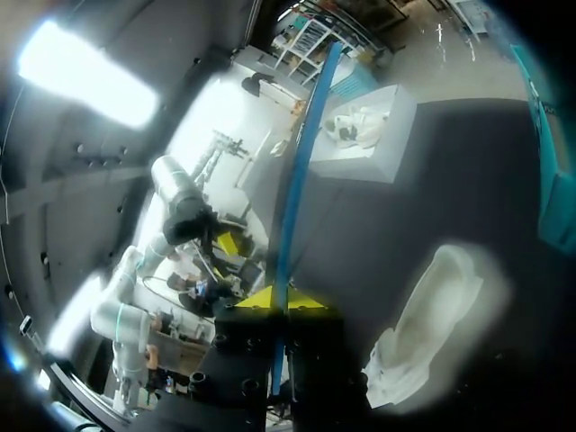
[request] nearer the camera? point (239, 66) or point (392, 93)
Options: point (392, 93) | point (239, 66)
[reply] point (392, 93)
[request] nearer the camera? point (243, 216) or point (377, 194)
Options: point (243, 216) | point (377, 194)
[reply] point (377, 194)
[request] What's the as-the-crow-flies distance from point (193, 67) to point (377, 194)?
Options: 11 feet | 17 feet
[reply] 17 feet
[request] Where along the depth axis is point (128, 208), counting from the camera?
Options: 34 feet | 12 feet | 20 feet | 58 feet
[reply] 12 feet
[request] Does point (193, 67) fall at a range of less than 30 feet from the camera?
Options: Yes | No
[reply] Yes
